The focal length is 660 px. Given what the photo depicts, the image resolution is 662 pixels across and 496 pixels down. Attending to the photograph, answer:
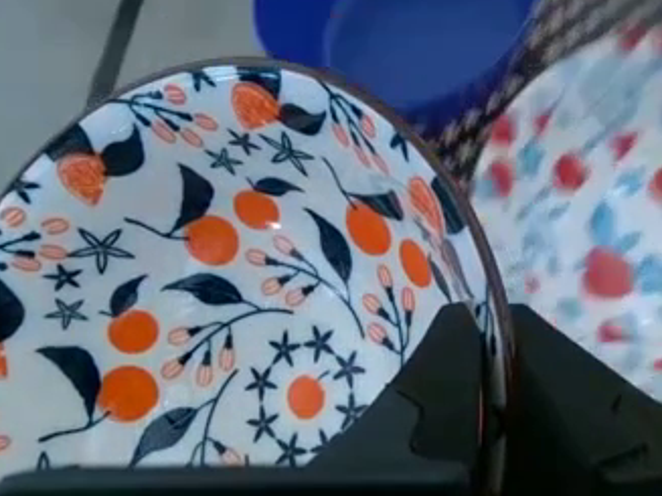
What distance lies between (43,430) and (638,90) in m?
0.201

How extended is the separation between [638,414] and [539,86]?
16.3 cm

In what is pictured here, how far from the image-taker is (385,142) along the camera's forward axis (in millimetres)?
114

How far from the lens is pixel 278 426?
0.510ft

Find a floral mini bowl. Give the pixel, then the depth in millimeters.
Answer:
(187, 322), 166 millimeters

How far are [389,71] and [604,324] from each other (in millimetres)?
148

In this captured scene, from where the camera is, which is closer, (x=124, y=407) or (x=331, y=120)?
(x=331, y=120)

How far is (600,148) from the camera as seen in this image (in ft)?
0.745

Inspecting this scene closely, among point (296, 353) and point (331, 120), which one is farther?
point (296, 353)

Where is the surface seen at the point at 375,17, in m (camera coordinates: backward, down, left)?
(-0.302, -0.107, -0.021)

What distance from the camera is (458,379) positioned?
76 millimetres

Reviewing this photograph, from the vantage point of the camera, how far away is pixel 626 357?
0.198m

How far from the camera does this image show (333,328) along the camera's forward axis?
0.506 ft

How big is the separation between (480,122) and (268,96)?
159 mm

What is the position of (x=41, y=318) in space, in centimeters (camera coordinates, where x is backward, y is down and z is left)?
(-16.0, 1.6, 6.4)

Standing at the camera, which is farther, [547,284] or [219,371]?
[547,284]

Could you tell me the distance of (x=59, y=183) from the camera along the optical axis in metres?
0.152

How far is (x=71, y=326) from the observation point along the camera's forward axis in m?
0.162
